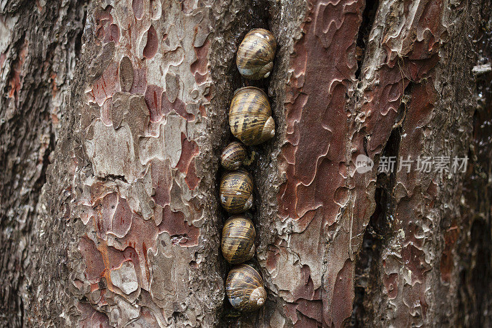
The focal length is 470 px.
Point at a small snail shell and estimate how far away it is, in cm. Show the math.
Position in the image: (251, 116)
Opposite edges: (245, 87), (257, 144)
Apparent span = √((257 - 245)² + (144 - 87)²) = 58 px
Real span ≈ 3.3 cm
Distance = focal length · real span / apparent span = 470 · 3.3 / 58 = 26.7 cm
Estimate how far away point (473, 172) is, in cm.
33.8
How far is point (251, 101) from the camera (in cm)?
26.6
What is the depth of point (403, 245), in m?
0.30
